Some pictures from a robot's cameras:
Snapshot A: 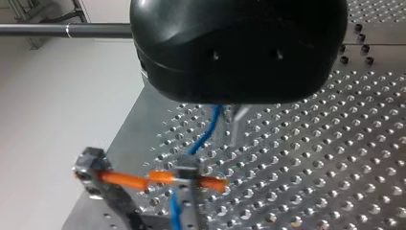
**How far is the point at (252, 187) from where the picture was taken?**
26 cm

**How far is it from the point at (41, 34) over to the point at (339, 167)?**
64 cm

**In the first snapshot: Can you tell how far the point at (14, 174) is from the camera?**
125 cm

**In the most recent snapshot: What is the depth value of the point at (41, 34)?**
63 cm

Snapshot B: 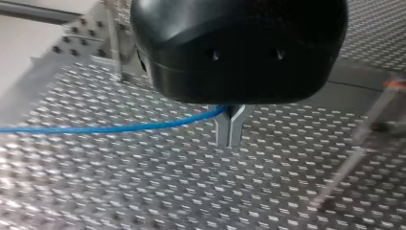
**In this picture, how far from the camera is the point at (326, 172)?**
34 cm

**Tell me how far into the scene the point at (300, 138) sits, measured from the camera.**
38 cm

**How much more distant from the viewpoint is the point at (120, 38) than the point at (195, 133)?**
12 cm

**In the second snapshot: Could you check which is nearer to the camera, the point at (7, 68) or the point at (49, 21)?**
the point at (7, 68)

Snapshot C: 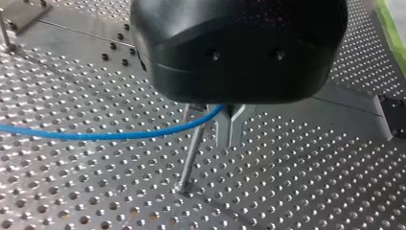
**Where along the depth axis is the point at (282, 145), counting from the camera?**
39 cm

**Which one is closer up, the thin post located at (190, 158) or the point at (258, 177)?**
the thin post located at (190, 158)

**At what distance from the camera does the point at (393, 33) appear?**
71 cm

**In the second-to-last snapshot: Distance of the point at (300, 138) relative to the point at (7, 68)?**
43 cm

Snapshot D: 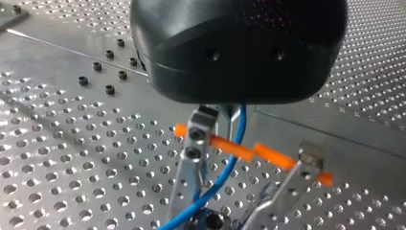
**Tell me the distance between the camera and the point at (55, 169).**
24 cm

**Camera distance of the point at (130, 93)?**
32 cm

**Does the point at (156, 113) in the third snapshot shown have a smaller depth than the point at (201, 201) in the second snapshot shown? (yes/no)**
no

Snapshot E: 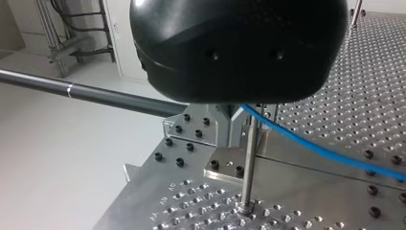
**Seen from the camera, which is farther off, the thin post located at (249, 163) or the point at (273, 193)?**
the point at (273, 193)

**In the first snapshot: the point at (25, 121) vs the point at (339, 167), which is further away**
the point at (25, 121)

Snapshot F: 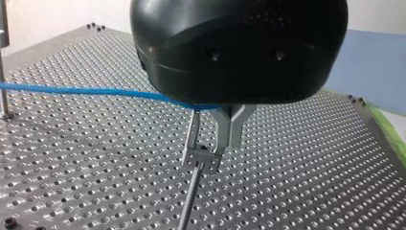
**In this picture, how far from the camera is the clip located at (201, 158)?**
24 cm

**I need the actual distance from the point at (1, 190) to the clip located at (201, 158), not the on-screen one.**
23 cm

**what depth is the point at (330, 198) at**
43 cm

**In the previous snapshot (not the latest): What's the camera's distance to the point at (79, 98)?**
56 cm

